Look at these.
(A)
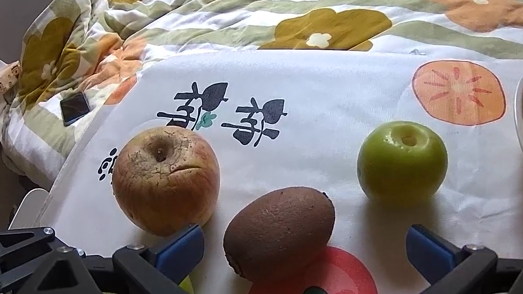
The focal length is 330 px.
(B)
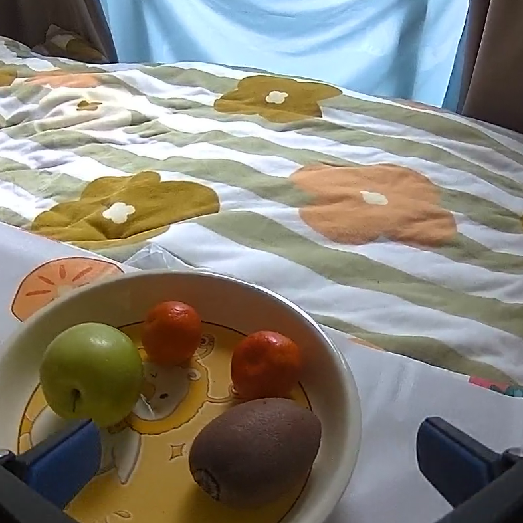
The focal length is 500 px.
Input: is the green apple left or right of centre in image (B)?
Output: left
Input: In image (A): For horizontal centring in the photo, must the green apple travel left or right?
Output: left
